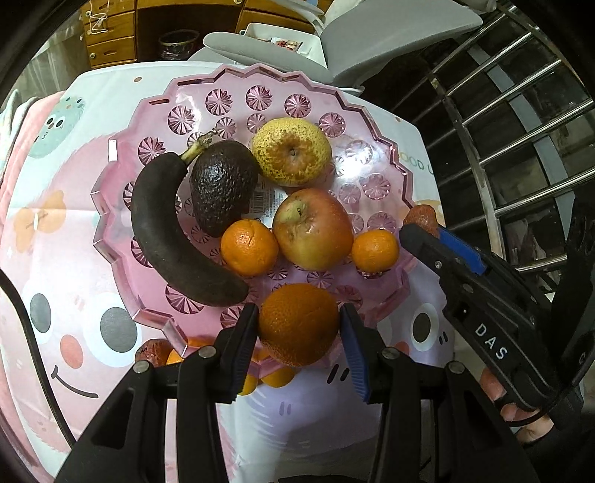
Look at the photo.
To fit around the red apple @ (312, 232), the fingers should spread 5.8 cm.
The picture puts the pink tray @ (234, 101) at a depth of 19.1 cm.
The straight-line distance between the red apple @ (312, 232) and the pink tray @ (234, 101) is 16.1 cm.
